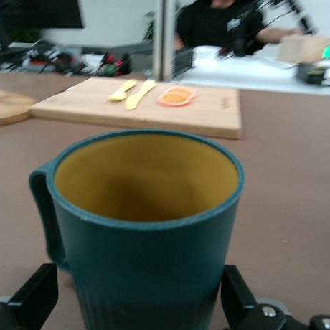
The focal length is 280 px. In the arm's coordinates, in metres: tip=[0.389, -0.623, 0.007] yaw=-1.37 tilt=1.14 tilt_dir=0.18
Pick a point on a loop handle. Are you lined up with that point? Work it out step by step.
Loop handle: pixel (42, 214)
Spot straight below the gripper: (139, 296)
Error right in the picture ≈ -0.054 m
Error up in the picture ≈ 0.012 m
Picture right, in the arm's axes = (cos(yaw), sin(yaw)) = (cos(-1.37), sin(-1.37)) = (0.199, -0.980)
Picture up, in the arm's axes = (-sin(yaw), cos(yaw)) = (0.980, 0.199)
Move = error right × picture right + error up × picture up = -0.054 × (0.199, -0.980) + 0.012 × (0.980, 0.199) = (0.001, 0.055) m
New position = tip + move = (0.389, -0.623) + (0.001, 0.055) = (0.390, -0.568) m
Length of the move = √(0.001² + 0.055²) = 0.055 m
Lined up (within 0.02 m)? 0.055 ≥ 0.02, so no
